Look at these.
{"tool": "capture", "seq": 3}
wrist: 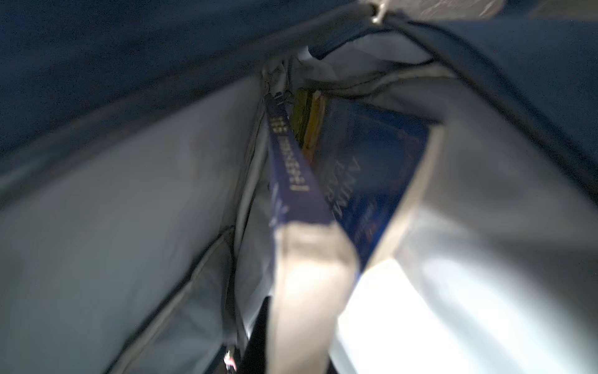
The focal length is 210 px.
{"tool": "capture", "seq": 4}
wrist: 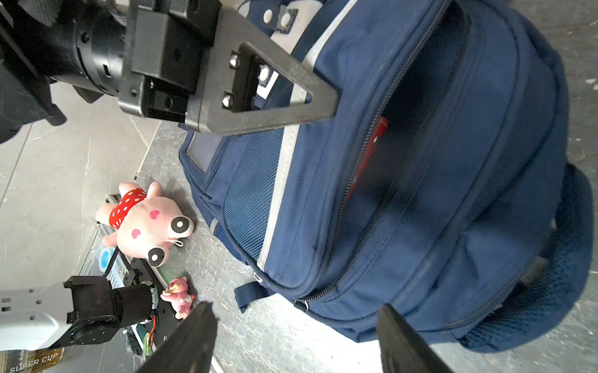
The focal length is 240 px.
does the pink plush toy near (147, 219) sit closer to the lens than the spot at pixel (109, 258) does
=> yes
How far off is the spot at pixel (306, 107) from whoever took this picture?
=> The depth of the spot at pixel (306, 107) is 5.5in.
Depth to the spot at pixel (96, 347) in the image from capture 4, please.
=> In camera coordinates, the spot at pixel (96, 347) in the image from capture 4 has a depth of 20.9in.
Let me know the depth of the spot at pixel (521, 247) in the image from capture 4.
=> Seen from the camera, the spot at pixel (521, 247) in the image from capture 4 lies at a depth of 5.8in.
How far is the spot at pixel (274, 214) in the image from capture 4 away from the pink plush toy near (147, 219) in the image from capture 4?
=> The segment joining the spot at pixel (274, 214) in the image from capture 4 and the pink plush toy near (147, 219) in the image from capture 4 has a length of 13.2in.
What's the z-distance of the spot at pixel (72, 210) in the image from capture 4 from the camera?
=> In camera coordinates, the spot at pixel (72, 210) in the image from capture 4 has a depth of 22.4in.
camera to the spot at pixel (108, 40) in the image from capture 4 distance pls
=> The spot at pixel (108, 40) in the image from capture 4 has a depth from the camera of 5.3in.
